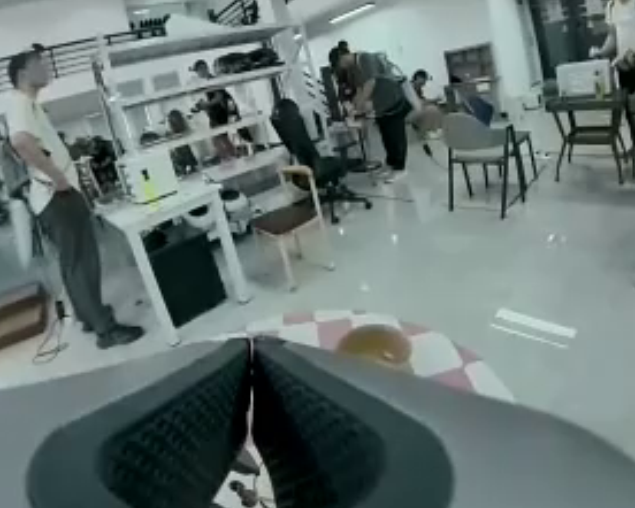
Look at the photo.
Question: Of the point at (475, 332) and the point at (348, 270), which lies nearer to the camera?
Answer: The point at (475, 332).

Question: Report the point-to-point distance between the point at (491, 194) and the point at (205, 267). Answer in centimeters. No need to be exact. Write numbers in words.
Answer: Two hundred twenty-eight centimetres.

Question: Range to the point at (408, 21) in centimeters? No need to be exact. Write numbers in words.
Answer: Four hundred thirty-nine centimetres.

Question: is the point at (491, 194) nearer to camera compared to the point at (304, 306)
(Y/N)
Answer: N.

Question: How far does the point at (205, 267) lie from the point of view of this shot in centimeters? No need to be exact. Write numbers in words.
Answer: Two hundred eight centimetres.

